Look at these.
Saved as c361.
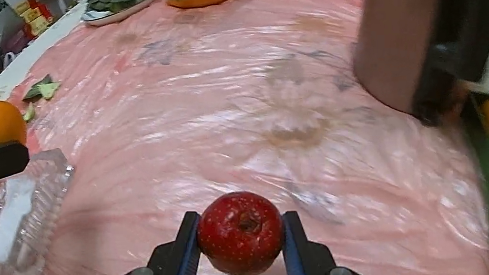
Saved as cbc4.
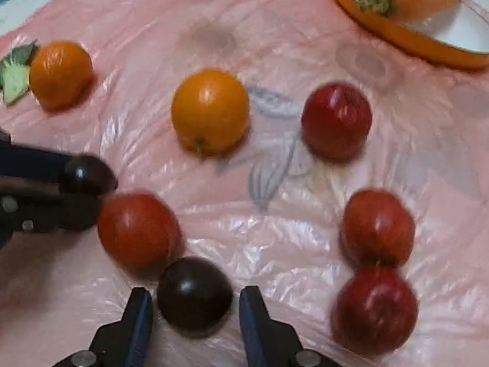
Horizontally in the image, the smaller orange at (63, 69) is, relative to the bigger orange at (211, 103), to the left.
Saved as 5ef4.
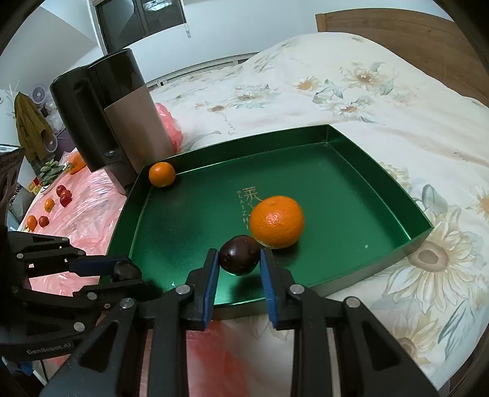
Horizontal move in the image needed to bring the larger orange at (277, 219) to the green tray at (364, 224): right.
